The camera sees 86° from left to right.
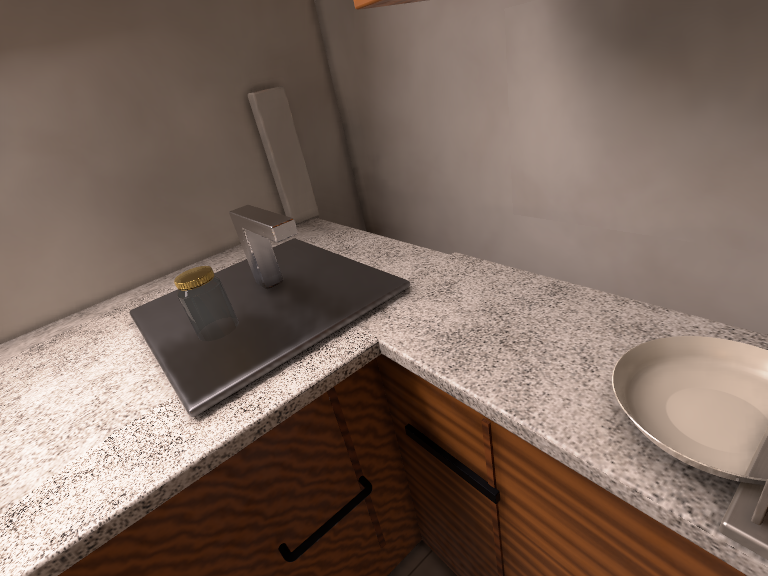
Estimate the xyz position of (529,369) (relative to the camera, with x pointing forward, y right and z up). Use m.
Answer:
(0.731, 0.258, -0.145)

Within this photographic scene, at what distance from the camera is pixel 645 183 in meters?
0.97

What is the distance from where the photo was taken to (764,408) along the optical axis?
22.36 inches

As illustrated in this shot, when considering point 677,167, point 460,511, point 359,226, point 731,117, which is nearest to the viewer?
point 731,117

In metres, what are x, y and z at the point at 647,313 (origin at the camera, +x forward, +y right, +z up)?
(0.801, 0.513, -0.050)

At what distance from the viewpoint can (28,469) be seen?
2.469 ft

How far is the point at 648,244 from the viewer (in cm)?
102.7

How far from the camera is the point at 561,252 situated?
122.8 centimetres

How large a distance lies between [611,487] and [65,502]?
32.83 inches

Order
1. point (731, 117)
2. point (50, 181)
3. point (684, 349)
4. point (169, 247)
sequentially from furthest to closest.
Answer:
point (169, 247), point (50, 181), point (731, 117), point (684, 349)

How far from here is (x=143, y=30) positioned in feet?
4.14

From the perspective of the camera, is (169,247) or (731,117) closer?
(731,117)

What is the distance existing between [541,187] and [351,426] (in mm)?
848

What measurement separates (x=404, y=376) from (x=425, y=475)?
0.36 meters

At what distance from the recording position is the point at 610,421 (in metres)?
0.61

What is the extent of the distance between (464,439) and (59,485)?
74.8cm

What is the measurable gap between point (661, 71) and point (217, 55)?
1319 mm

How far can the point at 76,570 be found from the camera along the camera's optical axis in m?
0.71

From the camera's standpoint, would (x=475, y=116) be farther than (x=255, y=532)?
Yes

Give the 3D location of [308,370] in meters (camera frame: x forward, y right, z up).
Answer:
(0.849, -0.156, -0.170)

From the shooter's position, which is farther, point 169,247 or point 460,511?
point 169,247

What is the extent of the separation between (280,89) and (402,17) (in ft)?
1.66

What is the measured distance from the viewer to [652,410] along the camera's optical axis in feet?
1.96
